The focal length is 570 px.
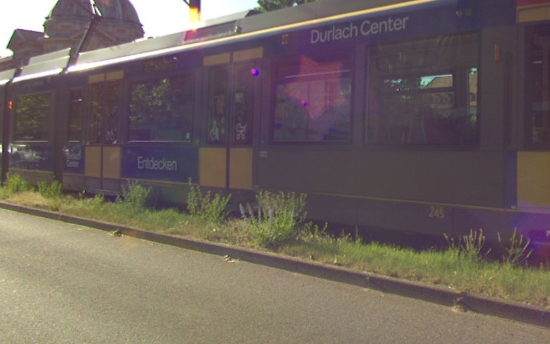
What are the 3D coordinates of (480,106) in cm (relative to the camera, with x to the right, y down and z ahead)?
(221, -67, 592)

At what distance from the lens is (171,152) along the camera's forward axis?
33.7 ft

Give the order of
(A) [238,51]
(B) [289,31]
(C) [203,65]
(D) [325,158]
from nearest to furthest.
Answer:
(D) [325,158] < (B) [289,31] < (A) [238,51] < (C) [203,65]

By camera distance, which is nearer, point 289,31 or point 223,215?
point 289,31

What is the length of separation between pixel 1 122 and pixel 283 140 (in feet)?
37.7

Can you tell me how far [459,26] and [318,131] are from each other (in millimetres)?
2399

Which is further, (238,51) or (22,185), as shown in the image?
(22,185)

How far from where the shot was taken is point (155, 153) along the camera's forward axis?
10.7 m

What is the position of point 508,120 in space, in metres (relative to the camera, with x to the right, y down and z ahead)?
(2.45, -0.52, 5.75)

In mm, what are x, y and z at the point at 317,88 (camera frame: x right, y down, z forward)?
(572, -1080, 7587)

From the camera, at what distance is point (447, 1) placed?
6.20m

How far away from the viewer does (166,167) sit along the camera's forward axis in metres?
10.4

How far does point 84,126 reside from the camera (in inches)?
505

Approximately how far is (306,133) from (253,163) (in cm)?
91

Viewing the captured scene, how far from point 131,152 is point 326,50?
524 centimetres

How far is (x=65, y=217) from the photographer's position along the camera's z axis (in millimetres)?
10612

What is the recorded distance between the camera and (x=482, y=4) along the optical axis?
5.91 m

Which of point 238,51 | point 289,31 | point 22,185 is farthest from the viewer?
point 22,185

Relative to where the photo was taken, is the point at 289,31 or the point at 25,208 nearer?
the point at 289,31

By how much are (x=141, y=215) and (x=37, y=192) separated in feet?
13.5

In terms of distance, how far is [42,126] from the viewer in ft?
48.0

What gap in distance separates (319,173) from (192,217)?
3151 mm

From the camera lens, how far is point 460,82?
615 centimetres
